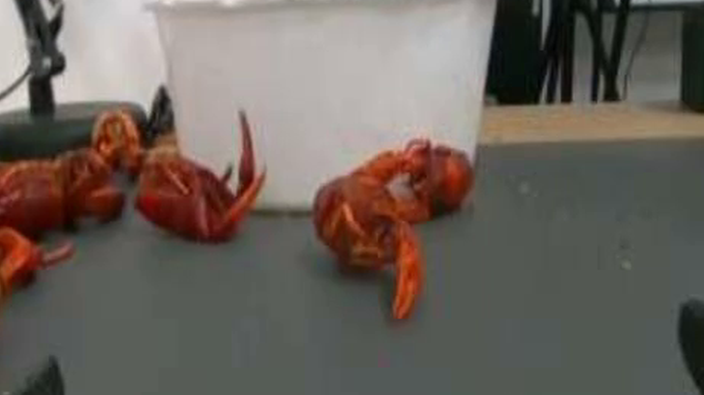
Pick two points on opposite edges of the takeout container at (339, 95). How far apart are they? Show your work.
Physical size ≈ 18.0 cm
Edges: (174, 105), (484, 87)
Size in the image = √((484 − 174)² + (105 − 87)²) = 311 px
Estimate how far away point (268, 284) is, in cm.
31.6
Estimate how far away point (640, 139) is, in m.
0.576
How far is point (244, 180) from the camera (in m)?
0.381
